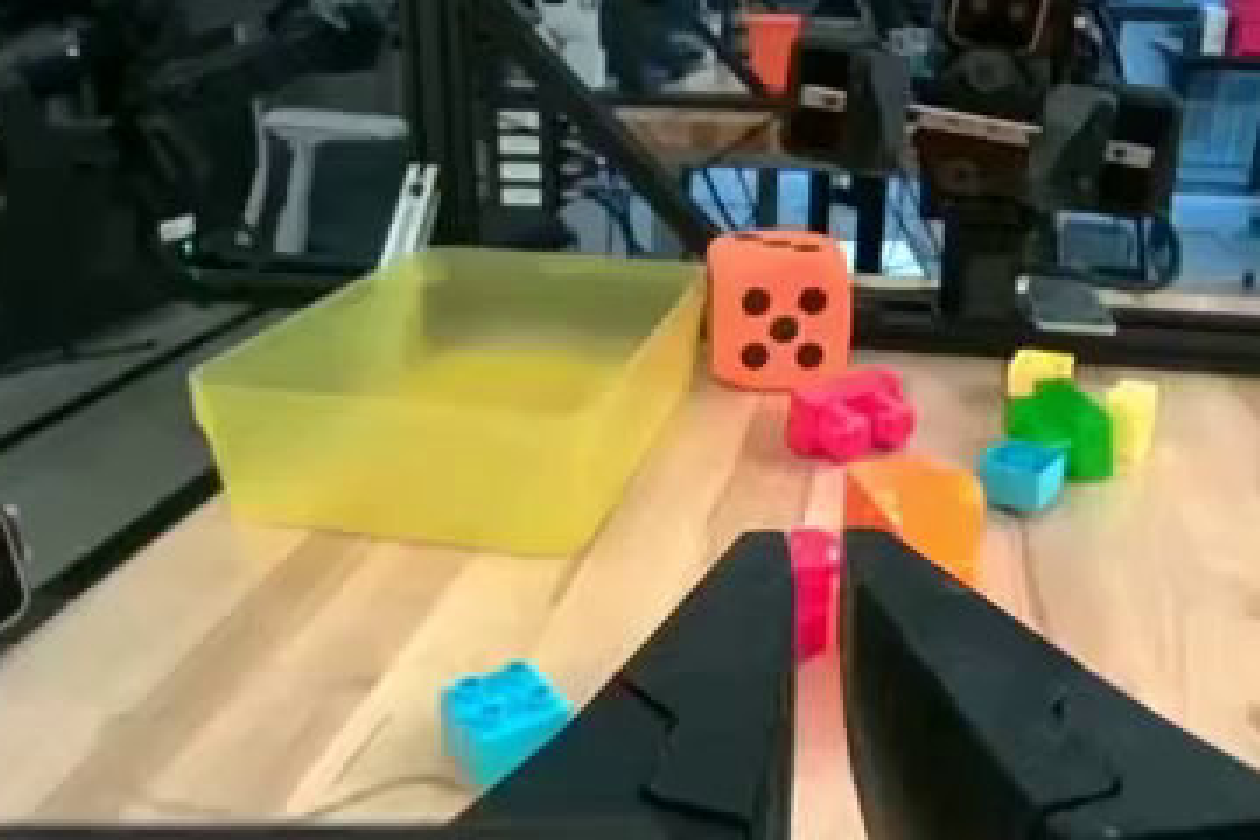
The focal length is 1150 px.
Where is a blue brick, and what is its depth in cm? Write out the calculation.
Location: (505, 708)
Opposite edges: (451, 753), (541, 676)
Apparent size = √((541 − 451)² + (753 − 676)²) = 118 px
Physical size ≈ 3.6 cm
Distance = focal length × physical size ÷ apparent size = 1150 × 3.6 ÷ 118 = 35.1 cm
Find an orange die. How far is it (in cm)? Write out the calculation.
Location: (778, 267)
Opposite edges: (780, 232), (780, 386)
Apparent size = 386 − 232 = 154 px
Physical size ≈ 8.9 cm
Distance = focal length × physical size ÷ apparent size = 1150 × 8.9 ÷ 154 = 66.5 cm
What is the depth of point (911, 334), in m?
0.738
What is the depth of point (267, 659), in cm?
41.3
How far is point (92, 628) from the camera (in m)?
0.430
